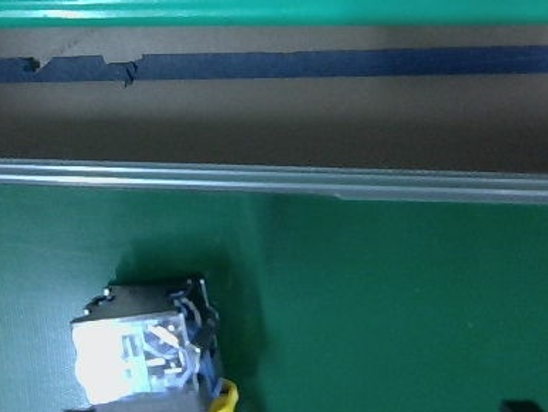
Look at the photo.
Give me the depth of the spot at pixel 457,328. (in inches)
It's roughly 7.9in from the lens.
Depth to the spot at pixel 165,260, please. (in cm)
Around 20.3cm.
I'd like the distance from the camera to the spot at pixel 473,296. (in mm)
197mm, roughly.
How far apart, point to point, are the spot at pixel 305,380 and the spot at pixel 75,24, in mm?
roughly 142mm
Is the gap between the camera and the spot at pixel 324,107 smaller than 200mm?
Nope
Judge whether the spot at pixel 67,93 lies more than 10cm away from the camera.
Yep
